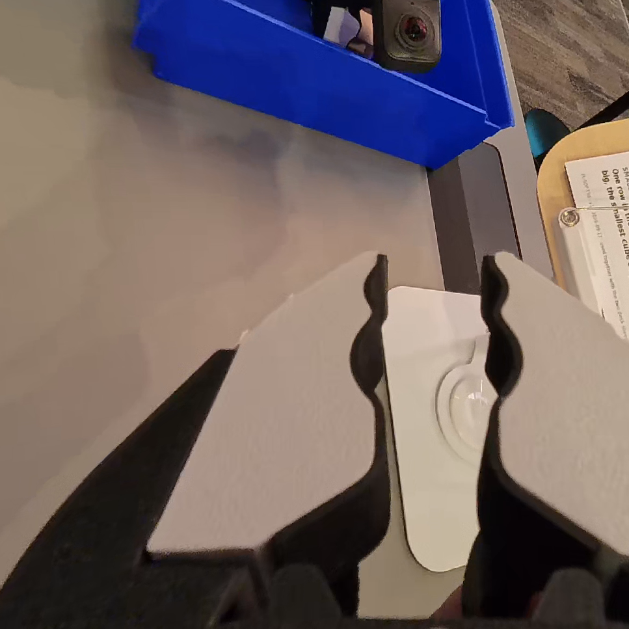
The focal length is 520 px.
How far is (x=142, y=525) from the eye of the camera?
0.072 metres

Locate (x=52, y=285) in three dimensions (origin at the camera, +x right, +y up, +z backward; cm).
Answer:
(-14.3, 1.8, -34.6)

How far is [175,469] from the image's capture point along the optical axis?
78 mm

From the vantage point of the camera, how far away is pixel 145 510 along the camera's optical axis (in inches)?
2.89

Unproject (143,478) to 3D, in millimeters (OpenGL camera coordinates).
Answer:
(-21, -22, -78)

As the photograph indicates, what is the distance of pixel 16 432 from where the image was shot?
315mm

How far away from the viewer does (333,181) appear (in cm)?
46.2

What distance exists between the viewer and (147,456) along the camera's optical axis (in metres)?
0.081

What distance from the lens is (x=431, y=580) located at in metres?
0.379

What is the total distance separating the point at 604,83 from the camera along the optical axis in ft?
7.859

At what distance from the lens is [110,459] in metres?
0.082
